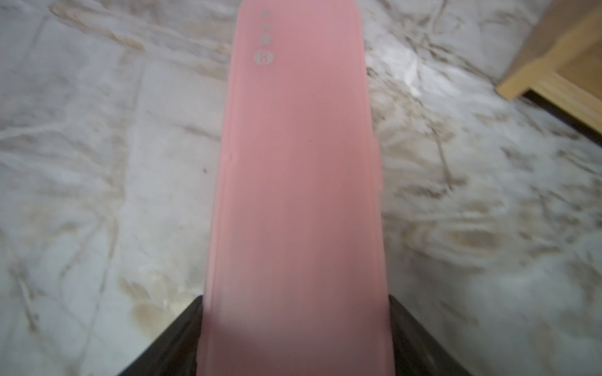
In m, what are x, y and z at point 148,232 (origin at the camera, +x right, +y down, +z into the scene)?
(-0.076, 0.021, 0.108)

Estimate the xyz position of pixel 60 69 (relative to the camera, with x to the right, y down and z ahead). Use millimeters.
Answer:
(-148, -69, 132)

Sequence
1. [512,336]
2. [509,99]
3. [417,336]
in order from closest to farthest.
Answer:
[417,336], [512,336], [509,99]

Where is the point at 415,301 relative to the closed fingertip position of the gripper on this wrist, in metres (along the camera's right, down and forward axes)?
(0.057, 0.001, 0.008)

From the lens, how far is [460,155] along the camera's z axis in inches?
4.90

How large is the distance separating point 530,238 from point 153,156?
0.210 meters

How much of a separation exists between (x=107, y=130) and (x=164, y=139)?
34 millimetres

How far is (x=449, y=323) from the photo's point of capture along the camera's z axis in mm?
101

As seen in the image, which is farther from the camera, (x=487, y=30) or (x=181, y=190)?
(x=487, y=30)

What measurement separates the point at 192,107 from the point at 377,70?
4.69 inches

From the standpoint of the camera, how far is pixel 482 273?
0.107 m

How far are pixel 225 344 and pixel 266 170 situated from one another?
64 mm

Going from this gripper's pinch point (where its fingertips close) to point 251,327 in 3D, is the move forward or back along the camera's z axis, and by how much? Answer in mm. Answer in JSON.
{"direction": "back", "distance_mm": 18}

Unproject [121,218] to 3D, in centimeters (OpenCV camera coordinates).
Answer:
(-9.1, 1.5, 10.9)

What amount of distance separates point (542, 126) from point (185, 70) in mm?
227

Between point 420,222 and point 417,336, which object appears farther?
point 420,222

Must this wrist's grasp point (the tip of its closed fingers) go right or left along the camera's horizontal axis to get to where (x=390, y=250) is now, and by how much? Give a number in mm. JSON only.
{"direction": "right", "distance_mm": 48}

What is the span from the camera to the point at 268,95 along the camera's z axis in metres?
0.109

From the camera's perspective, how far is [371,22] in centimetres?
15.0

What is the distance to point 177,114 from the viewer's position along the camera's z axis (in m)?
0.126

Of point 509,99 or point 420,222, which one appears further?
point 509,99

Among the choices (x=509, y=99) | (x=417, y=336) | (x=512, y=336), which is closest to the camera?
(x=417, y=336)

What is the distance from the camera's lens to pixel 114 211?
11.0 cm

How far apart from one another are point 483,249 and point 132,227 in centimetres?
18.2

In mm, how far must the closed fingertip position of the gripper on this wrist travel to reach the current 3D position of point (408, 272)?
58

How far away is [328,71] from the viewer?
0.117 metres

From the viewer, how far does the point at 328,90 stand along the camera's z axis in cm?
11.3
